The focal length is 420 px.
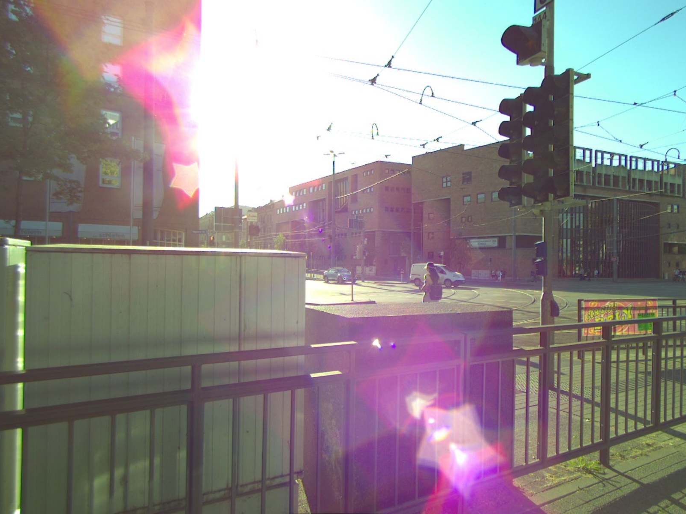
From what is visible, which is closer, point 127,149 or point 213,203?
point 127,149

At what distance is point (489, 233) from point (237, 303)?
57284mm

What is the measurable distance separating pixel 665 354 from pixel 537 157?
16.4 feet

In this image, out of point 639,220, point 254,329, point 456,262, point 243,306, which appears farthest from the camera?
point 639,220

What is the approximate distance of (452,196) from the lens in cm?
7063

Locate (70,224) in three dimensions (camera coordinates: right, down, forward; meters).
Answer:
(-15.59, -1.79, 24.01)

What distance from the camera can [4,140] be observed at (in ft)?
36.1

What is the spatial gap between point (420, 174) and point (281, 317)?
221ft

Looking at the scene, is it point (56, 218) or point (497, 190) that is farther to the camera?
point (56, 218)

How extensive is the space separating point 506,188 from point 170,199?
25.3m

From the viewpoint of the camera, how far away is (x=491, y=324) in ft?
37.5

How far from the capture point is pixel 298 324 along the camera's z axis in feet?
35.7

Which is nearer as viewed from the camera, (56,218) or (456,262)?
(56,218)

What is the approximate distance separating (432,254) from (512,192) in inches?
2753

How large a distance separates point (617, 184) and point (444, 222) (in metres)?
28.8

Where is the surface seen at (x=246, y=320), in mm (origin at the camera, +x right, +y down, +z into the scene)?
(-2614, 1663, 11426)

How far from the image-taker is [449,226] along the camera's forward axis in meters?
71.0

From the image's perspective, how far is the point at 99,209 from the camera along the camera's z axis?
24855 millimetres

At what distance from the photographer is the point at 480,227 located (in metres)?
66.6

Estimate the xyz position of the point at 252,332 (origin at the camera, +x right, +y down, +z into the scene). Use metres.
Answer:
(-2.07, 1.65, 9.57)

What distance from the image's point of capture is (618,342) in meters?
8.21

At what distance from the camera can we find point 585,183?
69.5m

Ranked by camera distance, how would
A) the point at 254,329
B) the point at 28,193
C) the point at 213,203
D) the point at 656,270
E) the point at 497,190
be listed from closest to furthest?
1. the point at 497,190
2. the point at 254,329
3. the point at 28,193
4. the point at 213,203
5. the point at 656,270
